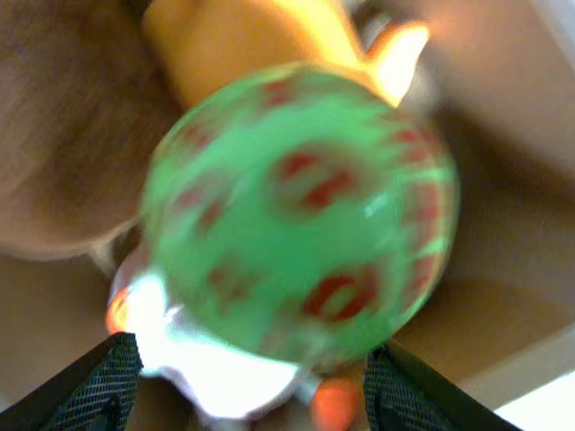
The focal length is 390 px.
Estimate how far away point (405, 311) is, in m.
0.079
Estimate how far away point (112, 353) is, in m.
0.084
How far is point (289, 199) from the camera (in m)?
0.069
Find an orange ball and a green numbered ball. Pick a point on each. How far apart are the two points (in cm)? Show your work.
Orange ball: at (334, 402), depth ≈ 11.1 cm
Green numbered ball: at (301, 198), depth ≈ 6.9 cm
Gap across the image ≈ 5.9 cm
Depth gap = 11.1 - 6.9 = 4.2 cm
Distance = sqrt(gap across the image^2 + depth gap^2) = sqrt(5.9^2 + 4.2^2) = 7.2 cm
